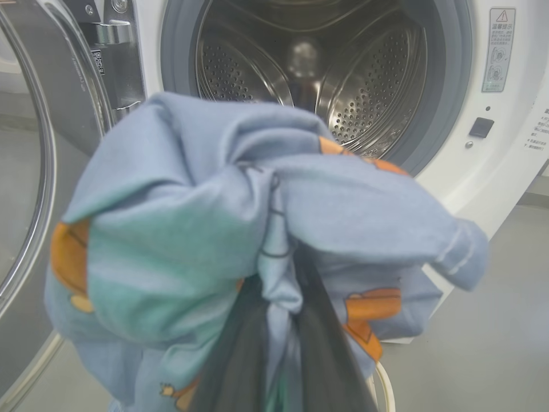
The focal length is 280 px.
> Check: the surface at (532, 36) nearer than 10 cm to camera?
No
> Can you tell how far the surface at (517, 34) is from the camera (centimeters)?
25.1 cm
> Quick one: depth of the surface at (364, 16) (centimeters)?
31.6 cm
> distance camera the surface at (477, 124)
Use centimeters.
30.8 cm
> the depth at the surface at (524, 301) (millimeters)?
723 mm
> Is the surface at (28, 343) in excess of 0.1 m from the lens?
Yes
